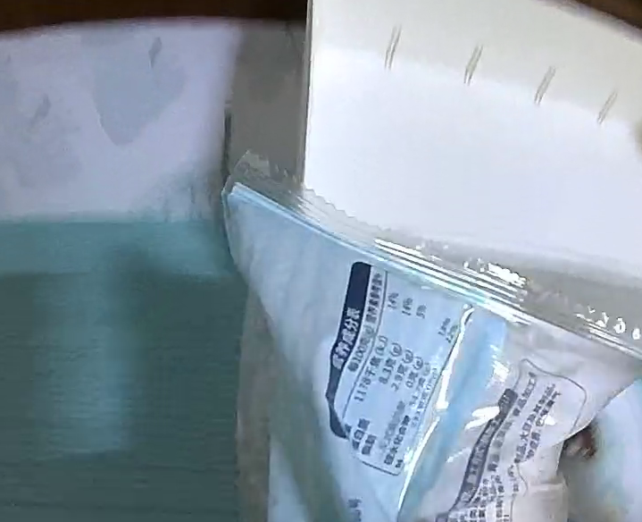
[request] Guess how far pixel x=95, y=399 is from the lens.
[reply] 210 mm
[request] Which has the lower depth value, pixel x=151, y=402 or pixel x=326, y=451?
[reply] pixel x=326, y=451
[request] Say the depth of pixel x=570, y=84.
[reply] 363 mm
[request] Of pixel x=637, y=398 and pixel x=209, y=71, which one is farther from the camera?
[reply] pixel x=209, y=71
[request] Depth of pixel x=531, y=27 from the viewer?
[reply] 332 mm
